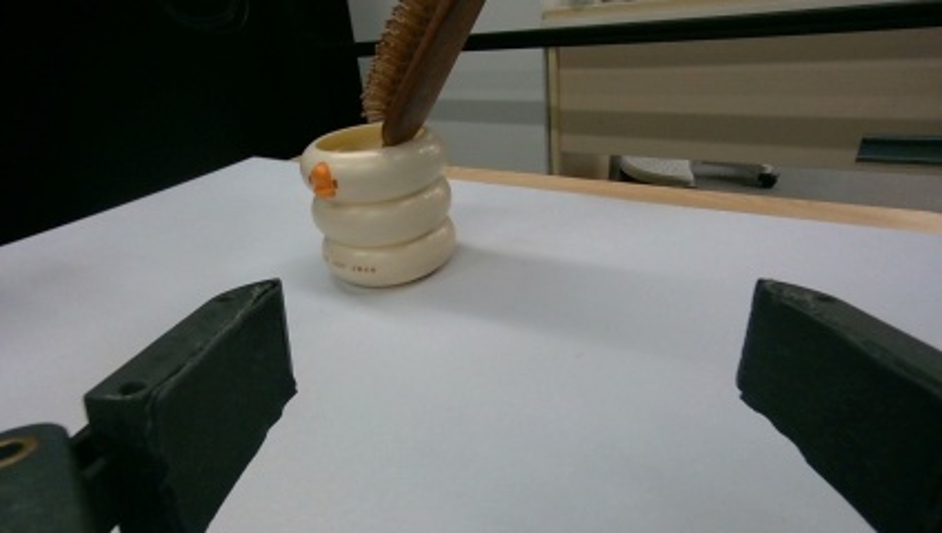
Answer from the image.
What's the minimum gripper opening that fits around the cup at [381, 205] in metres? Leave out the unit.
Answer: 0.097
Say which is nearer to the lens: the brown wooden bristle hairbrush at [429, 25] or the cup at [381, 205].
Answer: brown wooden bristle hairbrush
